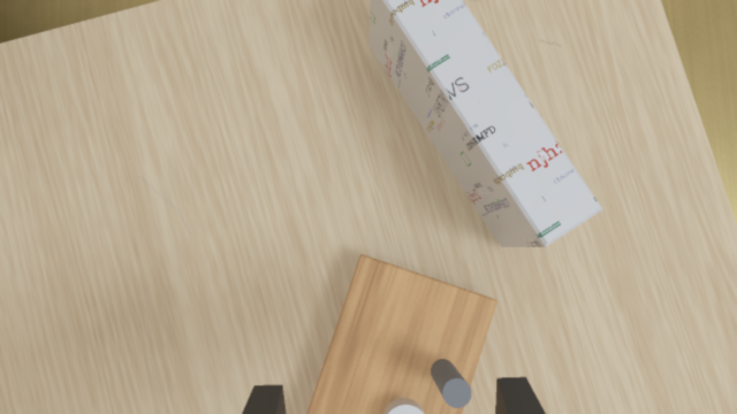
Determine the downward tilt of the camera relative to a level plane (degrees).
86
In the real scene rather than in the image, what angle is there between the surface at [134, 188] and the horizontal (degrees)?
0
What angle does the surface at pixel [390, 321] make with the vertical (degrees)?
90
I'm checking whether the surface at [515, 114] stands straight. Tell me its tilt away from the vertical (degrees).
90
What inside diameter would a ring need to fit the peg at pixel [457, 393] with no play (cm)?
0.8
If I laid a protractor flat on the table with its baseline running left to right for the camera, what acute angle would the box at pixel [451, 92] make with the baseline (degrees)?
57
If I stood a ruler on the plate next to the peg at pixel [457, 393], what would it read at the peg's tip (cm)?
2.5
